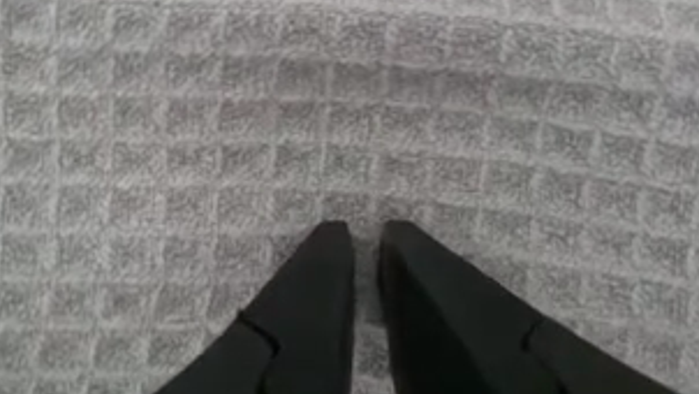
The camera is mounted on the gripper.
Q: Measure how far the spot at pixel (556, 367) and the spot at pixel (408, 33) are from each other. I need it in cm.
A: 5.9
Q: Please tell me the depth of the spot at pixel (408, 33) as seen from the camera. I need it in cm.
A: 11.1
Q: Can you tell if the spot at pixel (556, 367) is closer to the camera than the spot at pixel (362, 5)?
A: Yes
Q: Estimate the camera's range to the spot at pixel (251, 286). I need it in cm.
A: 11.3
Q: 9 centimetres: is the spot at pixel (674, 283) farther than that from the camera?
A: Yes
Q: What's the z-distance of the spot at pixel (274, 28) from the camera? I need it in cm.
A: 10.9
Q: distance from camera to the spot at pixel (378, 42)? I need it in cm.
A: 11.1
